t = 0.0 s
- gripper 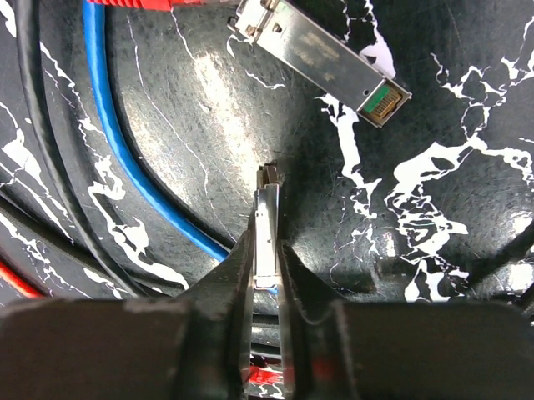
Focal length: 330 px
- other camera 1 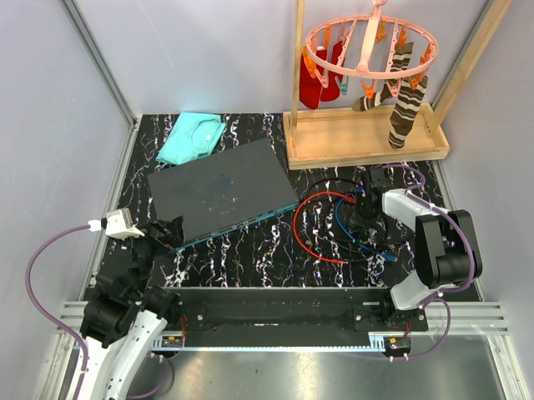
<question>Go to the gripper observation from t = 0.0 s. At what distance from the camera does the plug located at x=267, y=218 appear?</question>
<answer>131 mm.</answer>
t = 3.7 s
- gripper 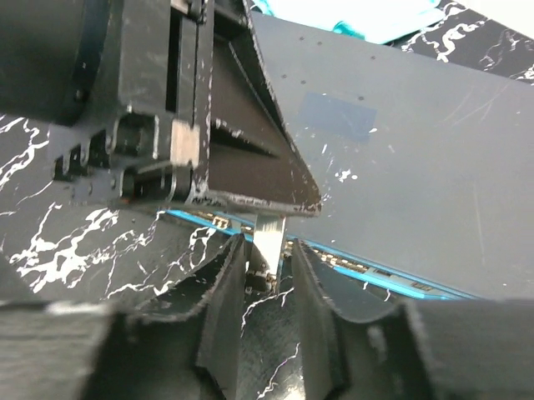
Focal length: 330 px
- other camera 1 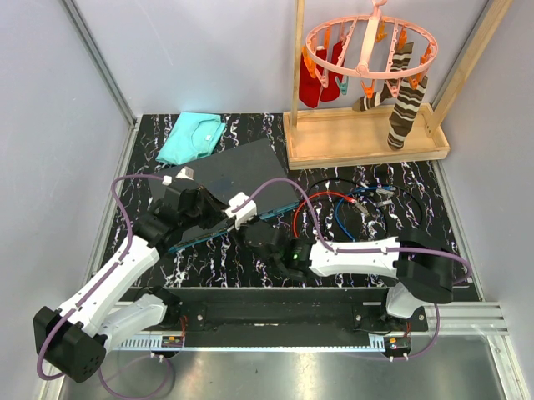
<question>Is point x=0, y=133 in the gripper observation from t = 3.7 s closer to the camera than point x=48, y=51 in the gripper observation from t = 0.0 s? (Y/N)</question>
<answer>N.</answer>
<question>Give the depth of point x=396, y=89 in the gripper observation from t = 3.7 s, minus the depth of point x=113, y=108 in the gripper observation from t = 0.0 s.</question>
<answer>250 mm.</answer>
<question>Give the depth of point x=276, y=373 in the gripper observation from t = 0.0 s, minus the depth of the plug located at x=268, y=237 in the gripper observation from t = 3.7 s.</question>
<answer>72 mm.</answer>
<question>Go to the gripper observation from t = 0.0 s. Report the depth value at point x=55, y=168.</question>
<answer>134 mm.</answer>
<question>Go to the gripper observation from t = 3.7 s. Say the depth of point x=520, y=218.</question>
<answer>305 mm.</answer>
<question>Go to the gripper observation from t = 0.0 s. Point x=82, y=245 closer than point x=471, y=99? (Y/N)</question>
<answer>N.</answer>
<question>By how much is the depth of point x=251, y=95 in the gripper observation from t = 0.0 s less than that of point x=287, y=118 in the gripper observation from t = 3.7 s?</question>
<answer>235 mm.</answer>
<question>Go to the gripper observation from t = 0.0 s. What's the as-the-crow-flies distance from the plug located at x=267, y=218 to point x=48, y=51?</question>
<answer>101 mm.</answer>
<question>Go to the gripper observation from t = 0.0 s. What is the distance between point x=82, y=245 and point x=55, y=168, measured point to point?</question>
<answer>63 mm.</answer>
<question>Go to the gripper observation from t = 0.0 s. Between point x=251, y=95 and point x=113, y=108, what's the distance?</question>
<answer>54 mm.</answer>
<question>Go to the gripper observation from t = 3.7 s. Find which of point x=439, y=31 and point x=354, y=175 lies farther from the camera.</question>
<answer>Point x=439, y=31.</answer>
